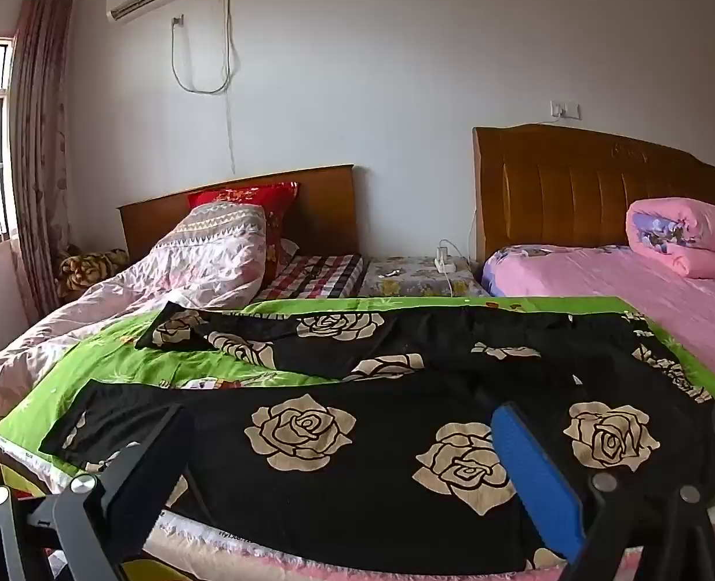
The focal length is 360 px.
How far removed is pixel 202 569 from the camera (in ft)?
0.675

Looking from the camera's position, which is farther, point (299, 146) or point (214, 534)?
point (299, 146)

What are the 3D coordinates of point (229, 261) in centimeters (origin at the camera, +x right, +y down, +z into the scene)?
(-50.0, -11.7, 134.5)

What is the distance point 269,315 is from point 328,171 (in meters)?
1.260

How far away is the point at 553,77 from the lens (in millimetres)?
1449

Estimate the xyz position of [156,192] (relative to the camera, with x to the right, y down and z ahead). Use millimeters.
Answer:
(-1222, -619, 1888)

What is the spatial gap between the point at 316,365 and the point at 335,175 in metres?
1.436

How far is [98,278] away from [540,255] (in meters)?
2.273

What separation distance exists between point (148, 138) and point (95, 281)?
911mm

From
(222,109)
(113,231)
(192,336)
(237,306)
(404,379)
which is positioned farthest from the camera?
(113,231)

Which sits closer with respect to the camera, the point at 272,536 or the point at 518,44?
the point at 272,536

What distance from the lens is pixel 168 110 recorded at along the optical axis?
67.41 inches

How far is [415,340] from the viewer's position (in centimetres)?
54.4

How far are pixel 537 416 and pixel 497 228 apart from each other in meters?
1.438

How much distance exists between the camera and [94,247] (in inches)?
80.13

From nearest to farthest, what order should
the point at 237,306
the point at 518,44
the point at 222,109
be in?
the point at 237,306 < the point at 518,44 < the point at 222,109

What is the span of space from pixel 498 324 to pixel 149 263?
153.9cm

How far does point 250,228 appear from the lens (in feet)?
4.736

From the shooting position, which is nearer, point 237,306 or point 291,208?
point 237,306

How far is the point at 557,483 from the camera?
6.7 cm

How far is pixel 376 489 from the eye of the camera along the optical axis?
273 millimetres

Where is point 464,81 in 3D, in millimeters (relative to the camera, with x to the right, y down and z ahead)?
(545, -1059, 1537)

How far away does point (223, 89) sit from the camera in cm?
166.2
